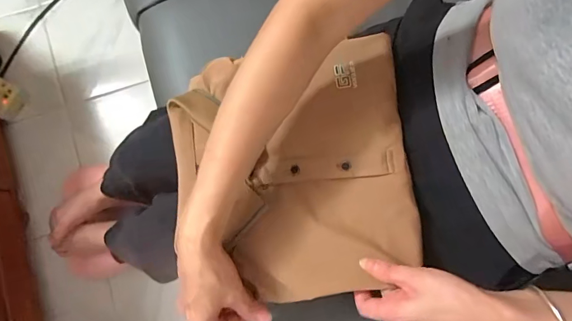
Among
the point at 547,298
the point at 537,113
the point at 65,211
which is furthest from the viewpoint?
the point at 65,211

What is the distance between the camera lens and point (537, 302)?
31.6 cm

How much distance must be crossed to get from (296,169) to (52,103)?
822mm

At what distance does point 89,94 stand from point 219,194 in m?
0.792

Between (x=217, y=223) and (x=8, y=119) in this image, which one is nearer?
(x=217, y=223)

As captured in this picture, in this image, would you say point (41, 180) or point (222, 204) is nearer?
point (222, 204)

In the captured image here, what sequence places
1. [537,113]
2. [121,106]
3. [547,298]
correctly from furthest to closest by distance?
[121,106]
[547,298]
[537,113]

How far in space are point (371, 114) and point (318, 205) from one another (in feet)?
0.381

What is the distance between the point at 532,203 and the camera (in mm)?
343

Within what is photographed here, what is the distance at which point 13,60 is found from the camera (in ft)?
3.059

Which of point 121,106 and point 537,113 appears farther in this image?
point 121,106

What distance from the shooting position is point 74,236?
2.523 ft

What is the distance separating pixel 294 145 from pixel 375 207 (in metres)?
0.110

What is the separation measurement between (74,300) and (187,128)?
2.276 feet

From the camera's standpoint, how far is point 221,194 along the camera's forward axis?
1.056 feet

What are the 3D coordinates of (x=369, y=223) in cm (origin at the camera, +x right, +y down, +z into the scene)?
(8.8, 6.6, 38.6)

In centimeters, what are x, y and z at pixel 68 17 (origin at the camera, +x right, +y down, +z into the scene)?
(-57.4, -37.7, 96.9)

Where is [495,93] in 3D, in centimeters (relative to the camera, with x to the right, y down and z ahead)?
(19.3, -6.2, 33.8)

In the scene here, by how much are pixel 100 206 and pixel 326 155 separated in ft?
1.837

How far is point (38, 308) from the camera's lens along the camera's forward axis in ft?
2.815

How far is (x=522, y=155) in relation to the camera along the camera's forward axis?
32.8 cm

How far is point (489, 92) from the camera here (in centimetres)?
34.5

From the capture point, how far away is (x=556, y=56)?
23.1 centimetres
